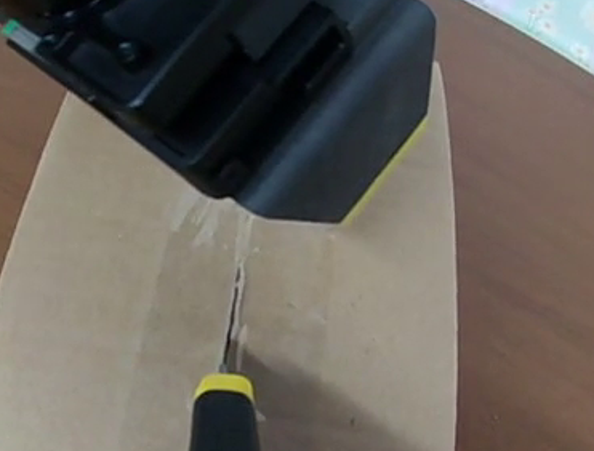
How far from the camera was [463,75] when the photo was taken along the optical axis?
50.2 cm

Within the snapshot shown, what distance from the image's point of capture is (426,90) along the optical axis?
0.159 meters

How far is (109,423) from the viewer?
146 mm

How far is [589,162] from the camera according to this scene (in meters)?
0.483

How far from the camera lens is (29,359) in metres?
0.152

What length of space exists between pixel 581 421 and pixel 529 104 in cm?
25.1

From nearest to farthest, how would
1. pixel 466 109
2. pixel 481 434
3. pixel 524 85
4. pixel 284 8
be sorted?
pixel 284 8
pixel 481 434
pixel 466 109
pixel 524 85

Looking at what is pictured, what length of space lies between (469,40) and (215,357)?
1.464 feet

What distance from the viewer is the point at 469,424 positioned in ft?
1.145

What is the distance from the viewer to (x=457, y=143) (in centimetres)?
45.9

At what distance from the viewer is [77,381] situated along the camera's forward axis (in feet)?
0.494

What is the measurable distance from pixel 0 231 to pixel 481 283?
286 mm

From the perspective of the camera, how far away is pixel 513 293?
1.315 ft

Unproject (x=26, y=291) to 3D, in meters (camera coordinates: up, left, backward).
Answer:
(-0.016, 0.068, -0.161)

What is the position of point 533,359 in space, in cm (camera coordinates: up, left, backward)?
(-7.5, -14.3, -37.9)

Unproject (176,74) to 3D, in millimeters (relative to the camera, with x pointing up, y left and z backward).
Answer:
(26, 20, -111)

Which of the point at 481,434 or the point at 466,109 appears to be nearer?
the point at 481,434

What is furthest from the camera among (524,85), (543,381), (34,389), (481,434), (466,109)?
(524,85)

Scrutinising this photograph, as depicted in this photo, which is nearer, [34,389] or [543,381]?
[34,389]

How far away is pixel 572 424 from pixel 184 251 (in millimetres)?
289

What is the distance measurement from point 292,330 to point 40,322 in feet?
0.206

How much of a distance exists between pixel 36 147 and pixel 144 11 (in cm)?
31.0

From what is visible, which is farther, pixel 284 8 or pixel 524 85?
pixel 524 85
